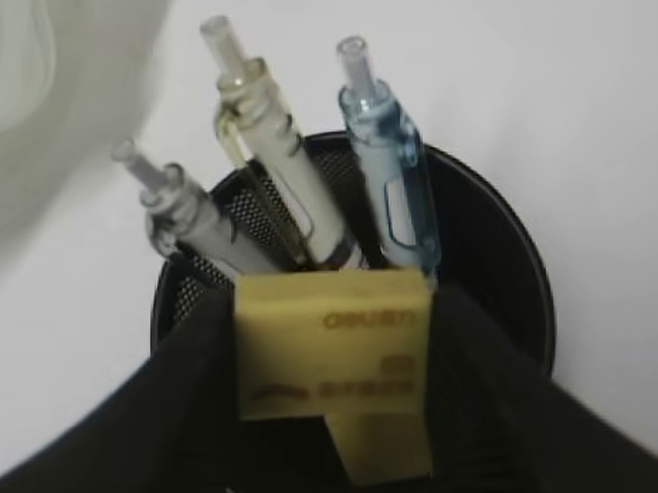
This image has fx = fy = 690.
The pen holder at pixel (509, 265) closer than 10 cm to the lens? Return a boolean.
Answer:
False
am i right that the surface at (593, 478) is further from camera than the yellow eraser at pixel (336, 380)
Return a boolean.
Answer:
False
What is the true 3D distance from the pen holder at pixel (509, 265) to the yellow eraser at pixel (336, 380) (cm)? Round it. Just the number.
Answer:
6
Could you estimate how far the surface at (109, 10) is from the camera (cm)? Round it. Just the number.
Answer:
27
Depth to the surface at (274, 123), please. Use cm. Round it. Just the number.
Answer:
12
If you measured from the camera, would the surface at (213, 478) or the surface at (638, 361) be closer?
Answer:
surface at (213, 478)
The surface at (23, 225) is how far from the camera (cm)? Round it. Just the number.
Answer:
26
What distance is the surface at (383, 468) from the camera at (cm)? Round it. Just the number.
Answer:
15
